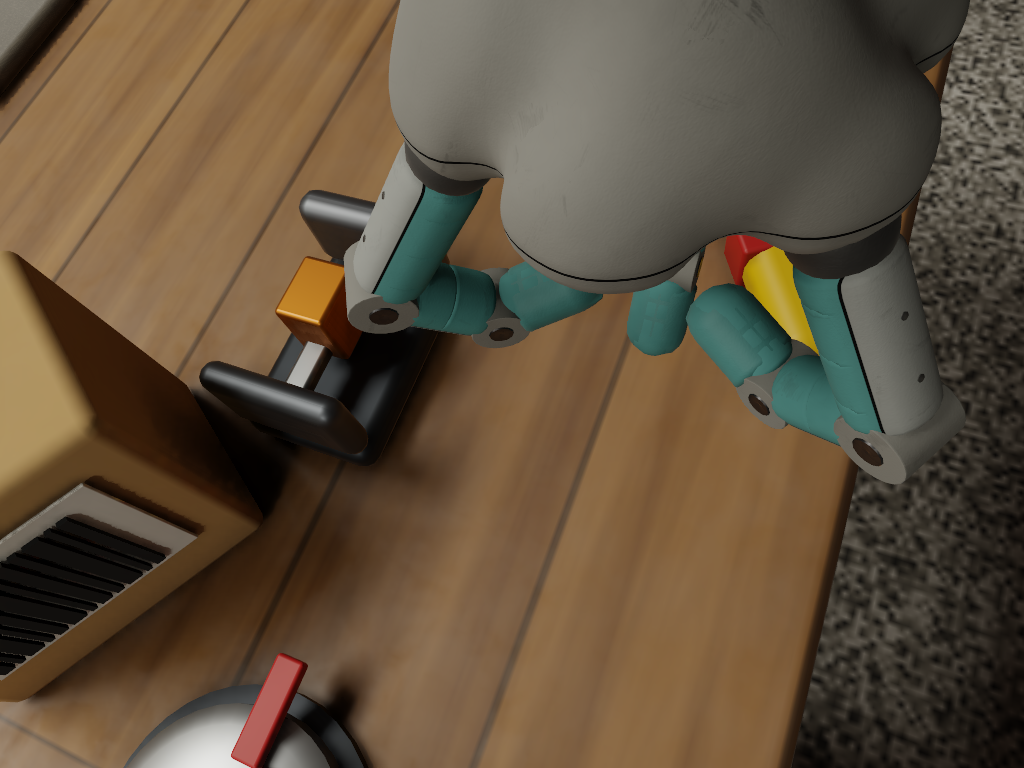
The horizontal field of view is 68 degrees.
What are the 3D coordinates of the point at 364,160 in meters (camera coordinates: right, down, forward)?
(-0.110, -0.167, 0.565)

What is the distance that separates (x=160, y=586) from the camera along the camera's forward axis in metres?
0.427

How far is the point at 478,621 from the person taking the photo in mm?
411

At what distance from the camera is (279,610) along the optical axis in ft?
1.414

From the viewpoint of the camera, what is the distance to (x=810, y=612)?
0.388 metres

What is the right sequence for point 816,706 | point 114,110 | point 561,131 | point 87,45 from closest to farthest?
1. point 561,131
2. point 114,110
3. point 87,45
4. point 816,706

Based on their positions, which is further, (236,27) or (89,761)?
(236,27)

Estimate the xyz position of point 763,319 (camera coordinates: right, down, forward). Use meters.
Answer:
(0.074, -0.019, 0.222)

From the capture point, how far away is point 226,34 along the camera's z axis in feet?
2.137

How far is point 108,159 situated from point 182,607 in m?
0.377

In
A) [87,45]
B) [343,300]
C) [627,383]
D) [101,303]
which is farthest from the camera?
[87,45]

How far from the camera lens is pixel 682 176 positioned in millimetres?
126

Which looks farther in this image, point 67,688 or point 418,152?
point 67,688

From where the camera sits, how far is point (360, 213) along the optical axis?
441 millimetres

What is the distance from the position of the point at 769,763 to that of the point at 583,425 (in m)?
0.197

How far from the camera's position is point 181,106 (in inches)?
24.48

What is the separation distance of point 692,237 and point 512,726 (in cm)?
32.2

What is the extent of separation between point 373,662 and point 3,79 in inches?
23.84

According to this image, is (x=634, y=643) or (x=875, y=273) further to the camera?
(x=634, y=643)

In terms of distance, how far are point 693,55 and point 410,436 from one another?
0.370 meters

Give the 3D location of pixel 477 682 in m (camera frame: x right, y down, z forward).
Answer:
(-0.018, 0.157, 0.398)

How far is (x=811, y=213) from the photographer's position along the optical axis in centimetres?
13.5

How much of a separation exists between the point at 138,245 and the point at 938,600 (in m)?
1.112
